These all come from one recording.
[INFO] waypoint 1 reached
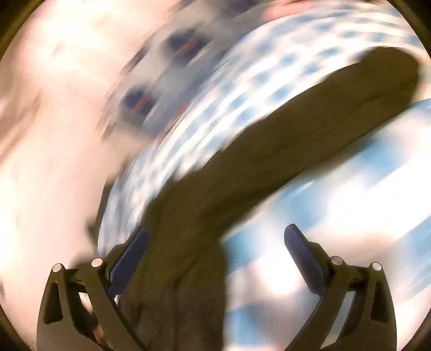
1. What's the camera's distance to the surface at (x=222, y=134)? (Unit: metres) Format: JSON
{"estimate_m": 0.448}
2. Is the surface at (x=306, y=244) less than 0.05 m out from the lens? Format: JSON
{"estimate": false}
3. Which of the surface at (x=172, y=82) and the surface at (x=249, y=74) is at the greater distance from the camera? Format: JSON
{"estimate": "surface at (x=172, y=82)"}
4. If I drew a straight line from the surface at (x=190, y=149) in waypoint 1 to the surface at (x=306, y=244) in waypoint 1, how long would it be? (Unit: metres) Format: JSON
{"estimate_m": 0.571}
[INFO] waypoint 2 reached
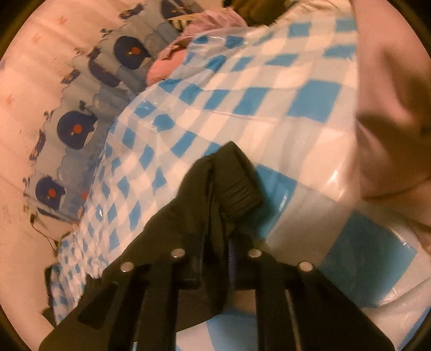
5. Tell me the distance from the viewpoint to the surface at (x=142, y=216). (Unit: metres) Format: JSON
{"estimate_m": 0.336}
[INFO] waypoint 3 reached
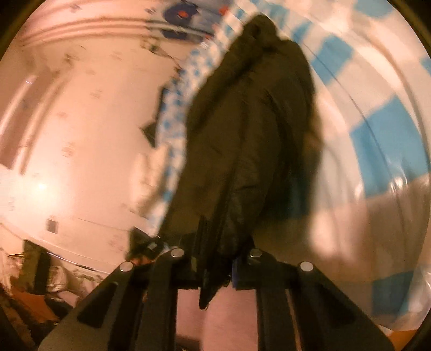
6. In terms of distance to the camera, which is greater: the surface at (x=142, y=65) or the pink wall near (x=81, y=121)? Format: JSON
{"estimate": "surface at (x=142, y=65)"}
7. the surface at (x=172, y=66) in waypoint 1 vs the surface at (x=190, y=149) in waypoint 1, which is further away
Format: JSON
{"estimate": "surface at (x=172, y=66) in waypoint 1"}
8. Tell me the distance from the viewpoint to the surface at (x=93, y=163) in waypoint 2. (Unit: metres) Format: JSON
{"estimate_m": 0.739}
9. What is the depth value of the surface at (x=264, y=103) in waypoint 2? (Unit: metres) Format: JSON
{"estimate_m": 0.216}
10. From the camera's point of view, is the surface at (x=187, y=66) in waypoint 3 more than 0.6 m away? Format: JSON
{"estimate": true}
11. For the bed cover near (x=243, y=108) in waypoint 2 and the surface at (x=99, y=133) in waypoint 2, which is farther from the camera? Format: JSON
{"estimate": "surface at (x=99, y=133) in waypoint 2"}
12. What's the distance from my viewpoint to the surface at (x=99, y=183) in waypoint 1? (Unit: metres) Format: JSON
{"estimate_m": 1.093}
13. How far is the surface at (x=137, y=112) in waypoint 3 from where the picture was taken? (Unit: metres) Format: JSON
{"estimate_m": 1.079}
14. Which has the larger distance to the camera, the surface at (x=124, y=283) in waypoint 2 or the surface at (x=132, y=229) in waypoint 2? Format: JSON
{"estimate": "surface at (x=132, y=229) in waypoint 2"}
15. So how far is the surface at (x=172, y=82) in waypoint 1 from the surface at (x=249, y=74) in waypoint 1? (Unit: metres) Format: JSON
{"estimate_m": 0.544}
